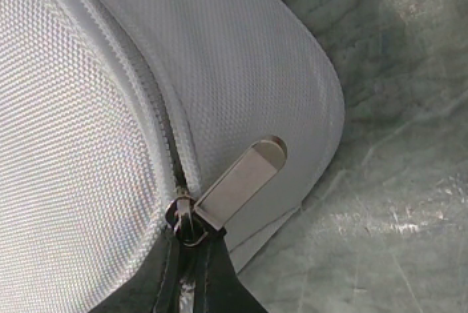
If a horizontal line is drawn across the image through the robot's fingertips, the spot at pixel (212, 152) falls above it.
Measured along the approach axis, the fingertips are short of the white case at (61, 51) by 28 millimetres.
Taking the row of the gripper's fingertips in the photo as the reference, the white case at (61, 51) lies above it.
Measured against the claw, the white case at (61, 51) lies left.
